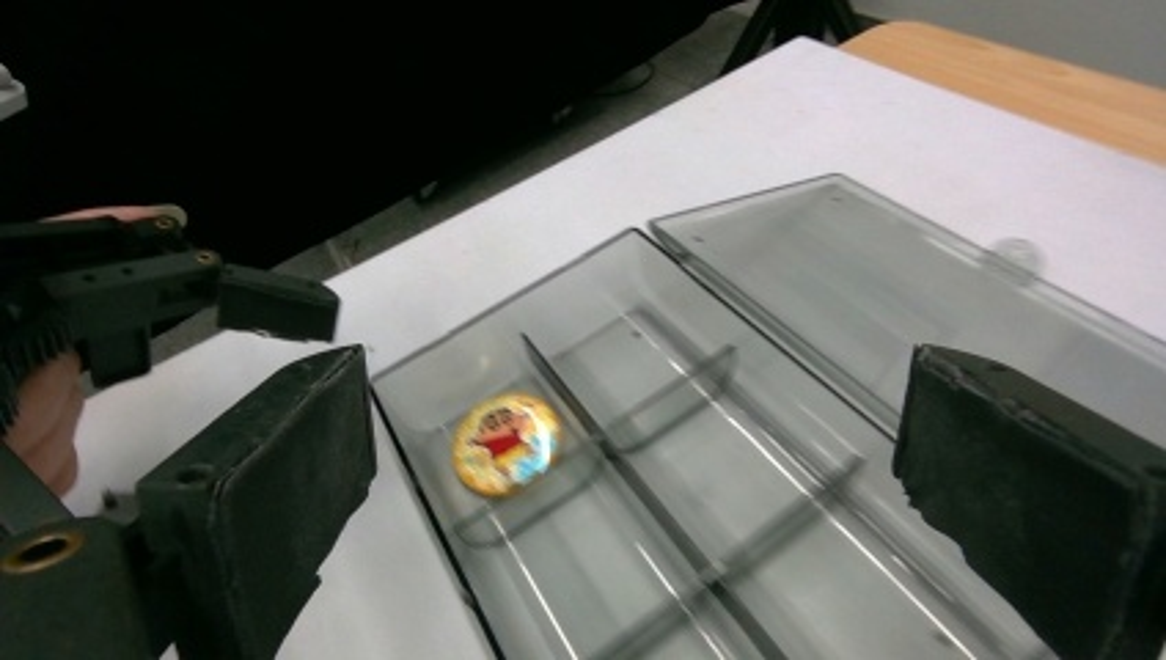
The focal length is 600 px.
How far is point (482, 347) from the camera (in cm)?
23.5
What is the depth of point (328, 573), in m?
0.219
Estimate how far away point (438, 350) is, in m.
0.224
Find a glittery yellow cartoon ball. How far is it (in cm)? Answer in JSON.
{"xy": [507, 435], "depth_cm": 23.3}
